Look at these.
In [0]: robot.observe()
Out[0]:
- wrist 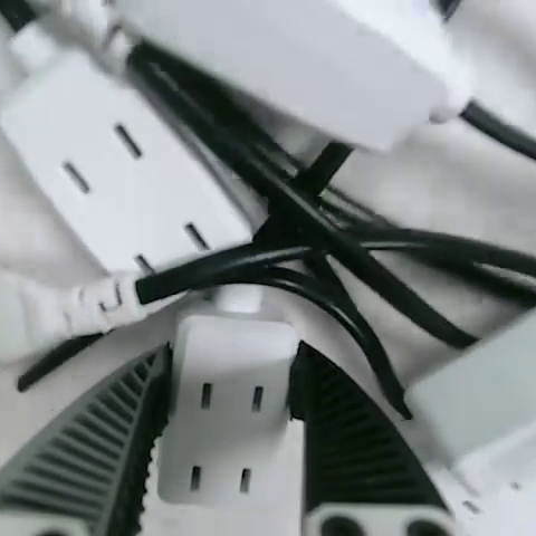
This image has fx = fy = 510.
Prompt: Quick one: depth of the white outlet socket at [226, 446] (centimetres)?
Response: 12.3

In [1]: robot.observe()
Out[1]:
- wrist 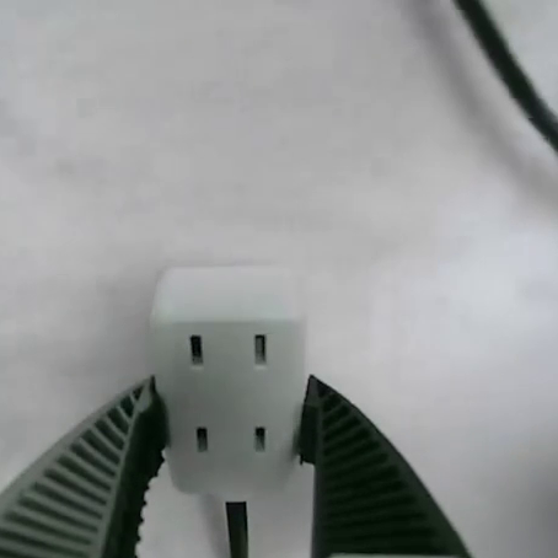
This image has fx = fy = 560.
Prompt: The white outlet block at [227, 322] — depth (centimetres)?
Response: 9.9

